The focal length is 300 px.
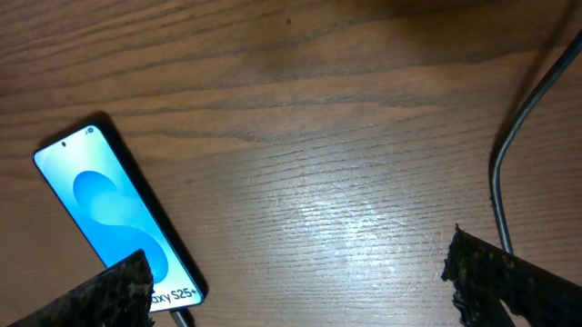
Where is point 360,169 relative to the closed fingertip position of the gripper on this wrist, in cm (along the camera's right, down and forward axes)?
(4.4, -3.0, 8.3)

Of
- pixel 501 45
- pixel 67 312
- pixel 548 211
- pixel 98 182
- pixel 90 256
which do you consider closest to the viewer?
pixel 67 312

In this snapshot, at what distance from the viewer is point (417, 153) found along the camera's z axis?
0.168m

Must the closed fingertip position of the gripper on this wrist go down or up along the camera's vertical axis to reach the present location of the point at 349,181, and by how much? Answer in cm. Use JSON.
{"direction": "up", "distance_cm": 2.3}

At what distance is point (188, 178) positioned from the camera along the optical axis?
0.204 m

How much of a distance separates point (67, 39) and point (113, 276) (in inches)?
7.14

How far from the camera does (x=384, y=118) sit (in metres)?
0.165

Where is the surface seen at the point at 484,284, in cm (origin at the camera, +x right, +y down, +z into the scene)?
(4.8, 3.0, 7.1)

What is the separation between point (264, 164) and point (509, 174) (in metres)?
0.141

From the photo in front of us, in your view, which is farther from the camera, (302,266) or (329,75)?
(302,266)

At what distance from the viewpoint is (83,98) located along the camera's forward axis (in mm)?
199

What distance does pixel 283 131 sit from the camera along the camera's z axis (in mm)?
179

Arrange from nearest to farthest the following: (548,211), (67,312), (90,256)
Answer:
1. (67,312)
2. (548,211)
3. (90,256)

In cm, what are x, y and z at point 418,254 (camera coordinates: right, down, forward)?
(8.4, 6.0, 18.9)

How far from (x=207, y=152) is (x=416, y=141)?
128 millimetres

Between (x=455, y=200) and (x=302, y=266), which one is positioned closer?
(x=455, y=200)

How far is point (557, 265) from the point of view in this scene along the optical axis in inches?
6.83

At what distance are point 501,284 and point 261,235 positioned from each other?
15.6 cm

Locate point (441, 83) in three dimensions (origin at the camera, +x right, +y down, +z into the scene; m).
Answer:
(0.080, -0.041, 0.153)

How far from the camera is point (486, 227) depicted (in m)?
0.174

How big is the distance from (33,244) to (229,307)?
0.185 meters

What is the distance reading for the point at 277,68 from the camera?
168mm

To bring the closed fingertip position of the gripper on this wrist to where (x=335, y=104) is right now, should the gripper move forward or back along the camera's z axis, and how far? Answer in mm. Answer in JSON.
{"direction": "forward", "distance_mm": 73}

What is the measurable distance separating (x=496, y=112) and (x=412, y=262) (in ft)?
0.340

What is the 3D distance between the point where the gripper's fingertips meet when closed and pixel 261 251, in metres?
0.122

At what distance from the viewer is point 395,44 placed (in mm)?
152

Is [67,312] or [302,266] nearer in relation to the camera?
[67,312]
